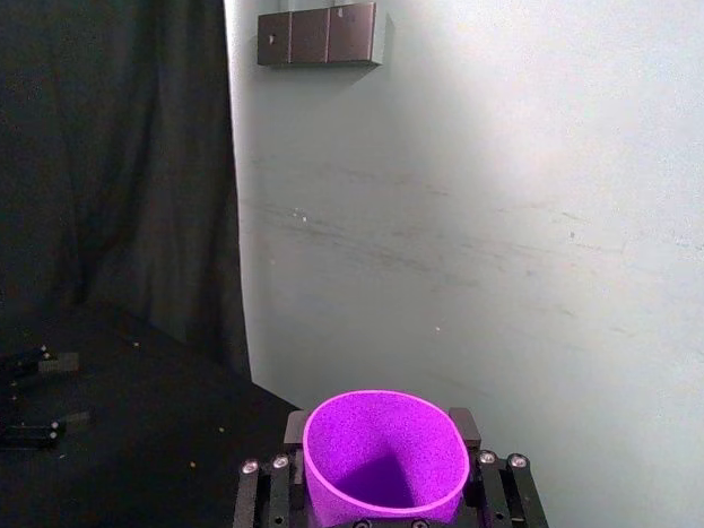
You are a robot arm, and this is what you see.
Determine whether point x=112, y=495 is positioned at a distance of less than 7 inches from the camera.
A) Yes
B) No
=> B
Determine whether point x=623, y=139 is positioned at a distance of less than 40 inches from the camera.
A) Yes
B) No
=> A
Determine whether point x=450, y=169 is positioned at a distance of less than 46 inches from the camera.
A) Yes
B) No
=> A
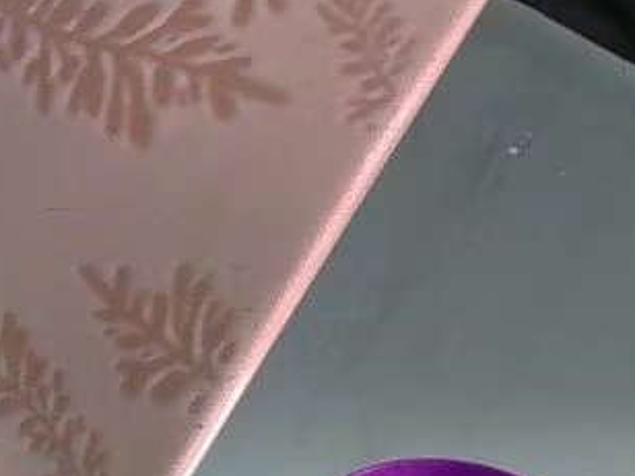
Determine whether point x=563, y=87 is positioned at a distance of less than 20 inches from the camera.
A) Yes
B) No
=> B
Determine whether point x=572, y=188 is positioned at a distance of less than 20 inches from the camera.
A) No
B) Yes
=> A
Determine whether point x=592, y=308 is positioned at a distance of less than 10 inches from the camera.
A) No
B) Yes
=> A
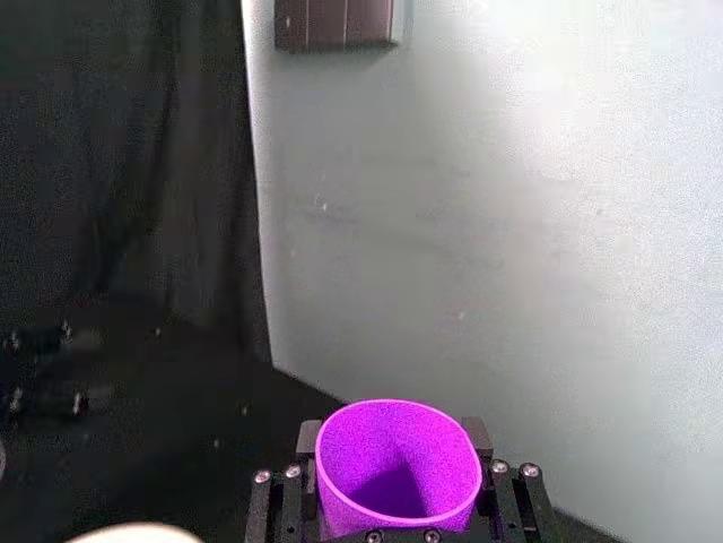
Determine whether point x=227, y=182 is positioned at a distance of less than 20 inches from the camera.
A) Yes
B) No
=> B
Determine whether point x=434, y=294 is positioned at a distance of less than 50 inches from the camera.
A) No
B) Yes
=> B
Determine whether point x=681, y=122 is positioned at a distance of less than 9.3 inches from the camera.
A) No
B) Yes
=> A
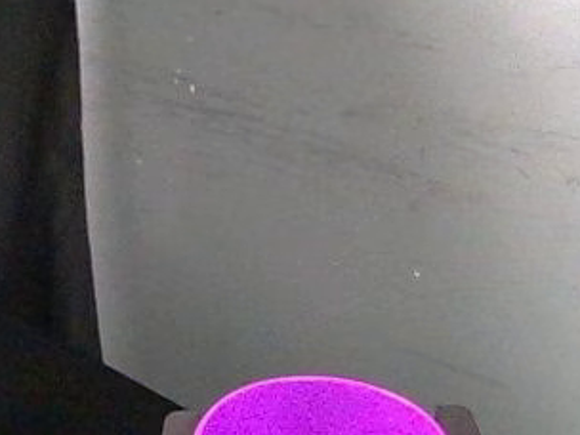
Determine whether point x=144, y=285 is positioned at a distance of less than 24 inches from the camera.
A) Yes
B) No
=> B
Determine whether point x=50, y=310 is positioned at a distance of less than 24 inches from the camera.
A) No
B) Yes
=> A
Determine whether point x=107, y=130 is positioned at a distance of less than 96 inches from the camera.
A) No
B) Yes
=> B
